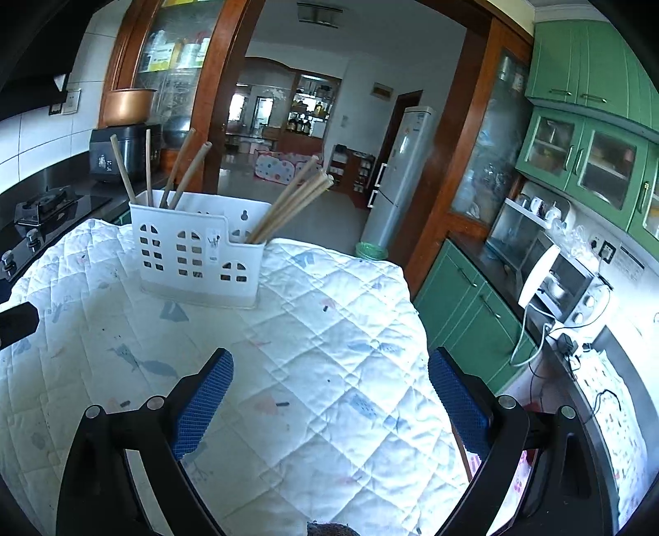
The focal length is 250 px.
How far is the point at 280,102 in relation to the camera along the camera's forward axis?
3.888 metres

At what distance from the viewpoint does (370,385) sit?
11.83 inches

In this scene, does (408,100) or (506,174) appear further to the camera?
(408,100)

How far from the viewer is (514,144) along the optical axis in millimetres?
950

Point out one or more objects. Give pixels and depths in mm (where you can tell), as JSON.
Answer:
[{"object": "white microwave", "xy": [556, 280]}, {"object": "black gas hob", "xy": [41, 210]}, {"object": "quilted white cloth", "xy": [321, 330], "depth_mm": 362}, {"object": "white plastic utensil holder", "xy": [198, 258], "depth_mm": 294}, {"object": "fridge", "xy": [402, 182], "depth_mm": 1769}]

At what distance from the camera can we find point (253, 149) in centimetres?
428.3

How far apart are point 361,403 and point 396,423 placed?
1.97 inches

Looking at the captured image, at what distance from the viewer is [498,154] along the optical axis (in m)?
1.003

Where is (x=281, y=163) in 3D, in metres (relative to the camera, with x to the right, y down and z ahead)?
(-0.723, -1.802, 3.554)

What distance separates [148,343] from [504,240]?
4.912 feet

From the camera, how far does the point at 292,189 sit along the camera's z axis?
0.251 m

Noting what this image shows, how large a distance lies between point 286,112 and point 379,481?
5.151 metres

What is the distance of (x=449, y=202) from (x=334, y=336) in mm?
1069

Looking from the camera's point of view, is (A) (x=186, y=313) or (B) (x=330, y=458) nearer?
(B) (x=330, y=458)

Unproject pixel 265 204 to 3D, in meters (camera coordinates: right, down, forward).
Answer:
(-0.085, -0.103, 0.326)

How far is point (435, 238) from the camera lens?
122.2 cm

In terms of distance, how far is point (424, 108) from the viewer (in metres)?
1.460

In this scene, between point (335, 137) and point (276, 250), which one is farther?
point (335, 137)
